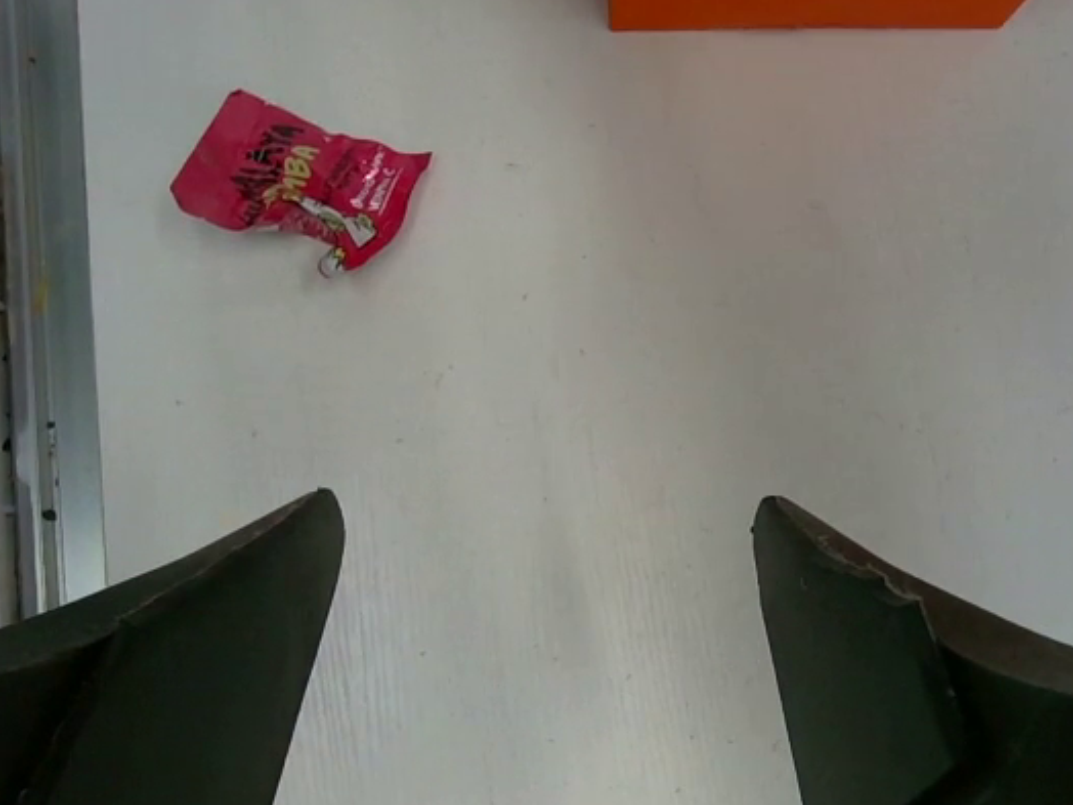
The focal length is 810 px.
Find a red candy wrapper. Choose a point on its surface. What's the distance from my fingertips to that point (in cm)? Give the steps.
Where the fingertips would meet: pixel (546, 515), depth ≈ 14.9 cm
Red candy wrapper: pixel (263, 168), depth ≈ 37.7 cm
Ahead = object depth - fingertip depth = 37.7 - 14.9 = 22.8 cm
Right of the fingertips ≈ -14.4 cm
Down from the fingertips ≈ -13.8 cm
Distance = sqrt(ahead^2 + right^2 + down^2) = sqrt(22.8^2 + (-14.4)^2 + (-13.8)^2) = 30.3 cm
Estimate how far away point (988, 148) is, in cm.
41.0
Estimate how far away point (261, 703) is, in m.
0.11
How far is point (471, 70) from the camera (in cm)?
40.0
